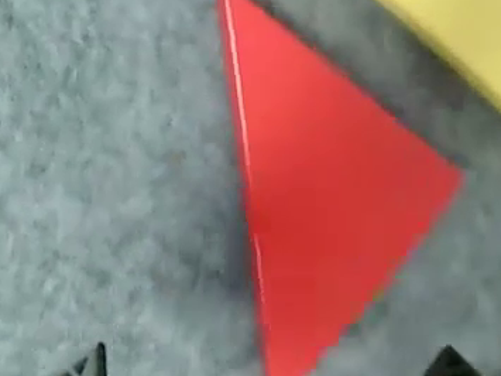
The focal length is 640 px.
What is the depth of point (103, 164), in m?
0.15
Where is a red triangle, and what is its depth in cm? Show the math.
Location: (347, 190)
Edges: (245, 196), (455, 168)
Apparent span = sqrt((455 - 245)**2 + (196 - 168)**2) = 212 px
Real span ~ 4.8 cm
Distance from the camera = focal length * real span / apparent span = 640 * 4.8 / 212 = 14.5 cm
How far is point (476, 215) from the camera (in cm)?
15.8
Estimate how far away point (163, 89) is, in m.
0.14
